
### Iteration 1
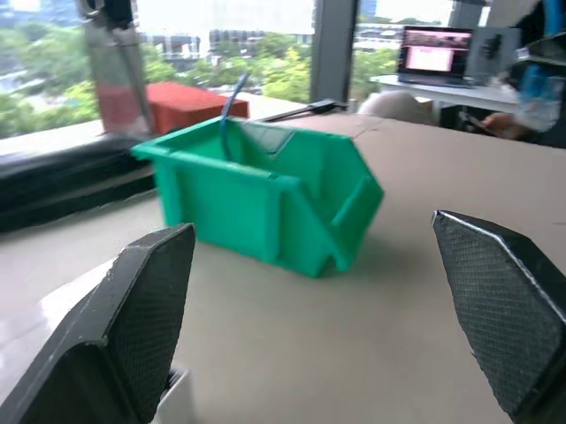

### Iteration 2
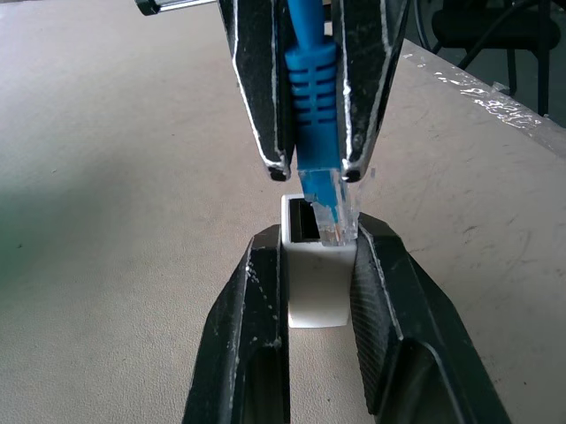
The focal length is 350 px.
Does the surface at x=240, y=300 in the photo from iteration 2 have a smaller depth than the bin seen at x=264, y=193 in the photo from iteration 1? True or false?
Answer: True.
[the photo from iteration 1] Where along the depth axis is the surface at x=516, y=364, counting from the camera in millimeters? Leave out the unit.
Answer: 66
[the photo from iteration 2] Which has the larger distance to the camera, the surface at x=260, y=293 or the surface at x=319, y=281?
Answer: surface at x=319, y=281
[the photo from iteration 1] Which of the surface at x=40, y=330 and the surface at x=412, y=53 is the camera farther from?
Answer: surface at x=412, y=53
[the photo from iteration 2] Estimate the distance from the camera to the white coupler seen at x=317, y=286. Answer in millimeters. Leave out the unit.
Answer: 91
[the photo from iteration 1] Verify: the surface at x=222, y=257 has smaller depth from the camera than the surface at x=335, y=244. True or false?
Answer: False.
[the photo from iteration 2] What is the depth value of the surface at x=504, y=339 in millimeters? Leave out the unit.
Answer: 95
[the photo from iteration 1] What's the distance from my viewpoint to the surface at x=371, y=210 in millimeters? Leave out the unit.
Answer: 293
